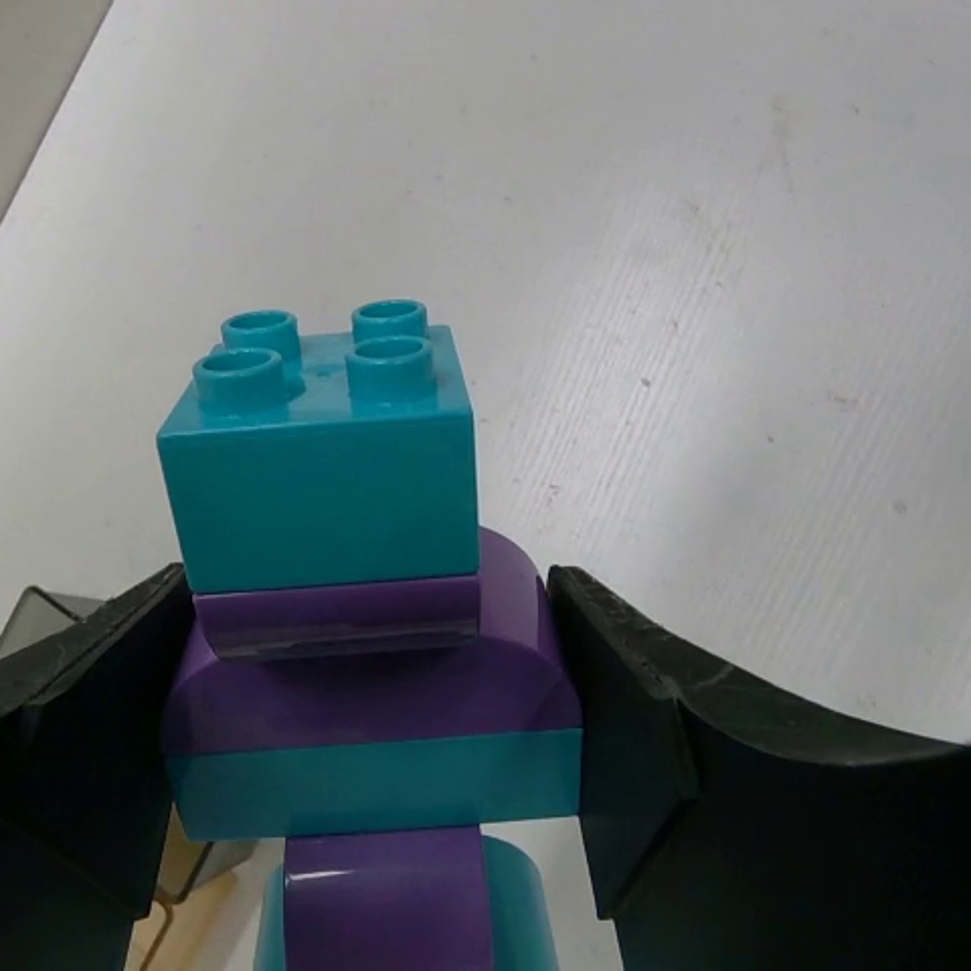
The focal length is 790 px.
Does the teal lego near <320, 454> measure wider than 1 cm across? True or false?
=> true
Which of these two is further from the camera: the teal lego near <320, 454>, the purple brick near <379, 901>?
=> My answer is the purple brick.
